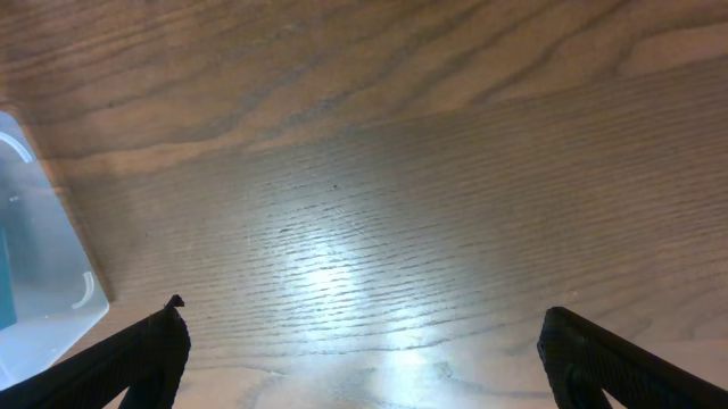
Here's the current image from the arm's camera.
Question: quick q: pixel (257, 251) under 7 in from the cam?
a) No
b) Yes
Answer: a

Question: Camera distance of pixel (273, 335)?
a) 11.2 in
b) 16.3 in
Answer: a

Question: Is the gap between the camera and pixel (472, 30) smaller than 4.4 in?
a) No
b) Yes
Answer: a

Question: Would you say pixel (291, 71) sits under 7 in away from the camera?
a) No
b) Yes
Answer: a

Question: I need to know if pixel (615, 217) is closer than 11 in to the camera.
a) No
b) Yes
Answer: b

